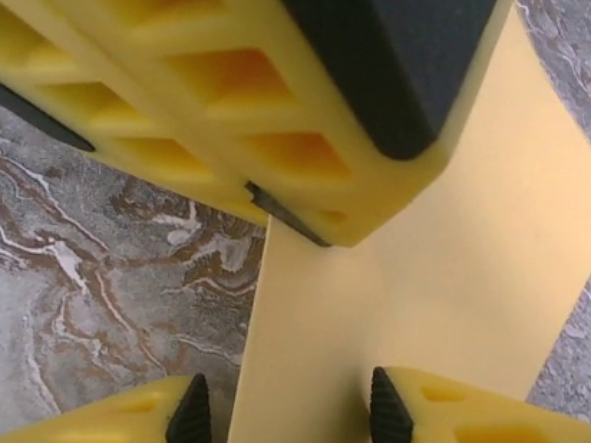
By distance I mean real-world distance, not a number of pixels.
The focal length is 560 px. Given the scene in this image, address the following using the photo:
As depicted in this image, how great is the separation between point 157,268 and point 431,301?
2.27 inches

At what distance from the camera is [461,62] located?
0.049 m

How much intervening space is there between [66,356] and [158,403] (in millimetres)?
29

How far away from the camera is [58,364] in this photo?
0.099m

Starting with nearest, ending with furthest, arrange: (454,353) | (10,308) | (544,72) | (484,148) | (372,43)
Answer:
(372,43), (10,308), (454,353), (484,148), (544,72)

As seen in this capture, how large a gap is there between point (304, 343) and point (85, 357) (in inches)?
1.59

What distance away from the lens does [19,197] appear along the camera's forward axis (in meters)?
0.108

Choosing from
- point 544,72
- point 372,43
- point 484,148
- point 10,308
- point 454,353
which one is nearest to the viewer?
point 372,43

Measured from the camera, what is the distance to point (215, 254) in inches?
4.61

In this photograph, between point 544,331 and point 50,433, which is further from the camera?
point 544,331

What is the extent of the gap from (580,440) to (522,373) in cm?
6.6

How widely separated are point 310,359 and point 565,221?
9.8 centimetres

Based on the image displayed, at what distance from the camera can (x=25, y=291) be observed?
10.2 cm

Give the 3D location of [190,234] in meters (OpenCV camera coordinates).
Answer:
(-0.022, 0.003, 0.117)

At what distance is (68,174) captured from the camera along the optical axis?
113mm

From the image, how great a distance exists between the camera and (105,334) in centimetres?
10.3

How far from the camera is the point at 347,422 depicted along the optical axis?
0.330ft

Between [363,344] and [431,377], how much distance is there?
2.2 cm

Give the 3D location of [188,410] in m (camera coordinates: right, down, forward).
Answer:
(-0.015, 0.027, 0.081)

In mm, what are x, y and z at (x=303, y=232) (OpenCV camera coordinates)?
(1, 2, 81)

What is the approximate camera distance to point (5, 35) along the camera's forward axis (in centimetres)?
5.2

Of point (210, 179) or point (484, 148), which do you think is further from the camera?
point (484, 148)

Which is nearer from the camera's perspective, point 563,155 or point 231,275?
point 231,275
